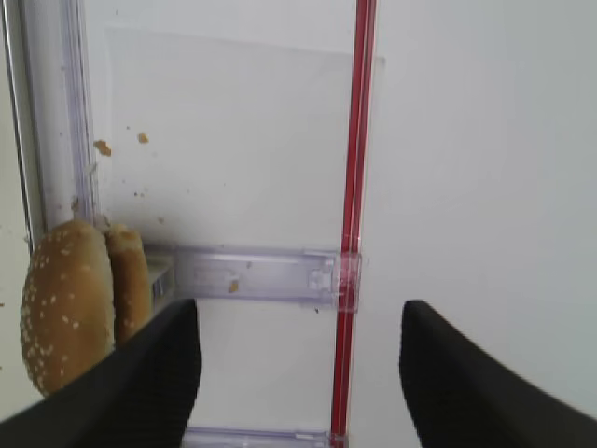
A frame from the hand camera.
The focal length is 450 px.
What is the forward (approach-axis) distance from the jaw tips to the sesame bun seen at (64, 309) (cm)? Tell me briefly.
About 6.2cm along the axis.

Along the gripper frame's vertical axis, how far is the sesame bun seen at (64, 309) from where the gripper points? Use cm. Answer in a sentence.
Move the gripper 3.3cm down.

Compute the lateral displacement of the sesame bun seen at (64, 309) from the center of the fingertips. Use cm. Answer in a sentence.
It comes to 9.7cm left.

